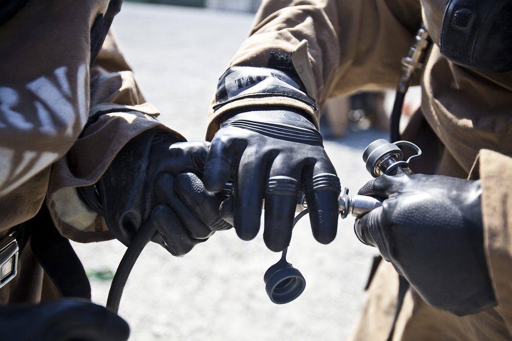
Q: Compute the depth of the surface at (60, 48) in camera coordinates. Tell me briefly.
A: The surface at (60, 48) sits about 60 cm away.
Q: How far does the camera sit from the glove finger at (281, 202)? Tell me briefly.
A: It's 61 cm away.
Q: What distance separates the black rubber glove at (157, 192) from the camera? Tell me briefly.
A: Close to 68 cm.
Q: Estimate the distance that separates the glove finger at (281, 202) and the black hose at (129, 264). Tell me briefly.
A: About 17 cm.
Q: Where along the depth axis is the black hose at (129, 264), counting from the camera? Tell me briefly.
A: Maybe 67 cm.
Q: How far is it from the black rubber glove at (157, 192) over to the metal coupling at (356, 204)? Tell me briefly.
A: Looks like 20 cm.
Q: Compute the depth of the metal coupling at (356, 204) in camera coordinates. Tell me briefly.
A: Estimated at 63 cm.
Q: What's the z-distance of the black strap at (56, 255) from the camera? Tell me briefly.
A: Depth: 71 cm.
